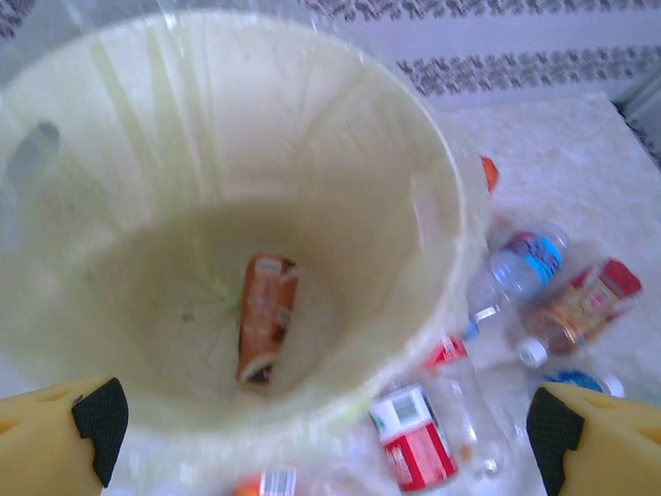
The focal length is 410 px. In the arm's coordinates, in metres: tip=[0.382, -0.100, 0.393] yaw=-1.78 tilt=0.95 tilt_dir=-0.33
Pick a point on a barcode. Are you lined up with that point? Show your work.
Barcode: at (281, 481)
Where the gripper would land if lowered straight down: (293, 427)
Error right in the image ≈ 0.013 m (as if seen from straight overhead; perspective puts the point's pixel left of the landing spot)
Error up in the image ≈ -0.026 m
Image right, in the arm's axes = (cos(yaw), sin(yaw)) = (cos(-1.78), sin(-1.78)) = (-0.208, -0.978)
Image up, in the arm's axes = (-sin(yaw), cos(yaw)) = (0.978, -0.208)
Move = error right × image right + error up × image up = 0.013 × (-0.208, -0.978) + (-0.026) × (0.978, -0.208) = (-0.028, -0.007) m
New position = tip + move = (0.382, -0.100) + (-0.028, -0.007) = (0.354, -0.107) m
Length of the move = √((-0.028)² + (-0.007)²) = 0.029 m
Lined up (within 0.02 m)? 0.029 ≥ 0.02, so no
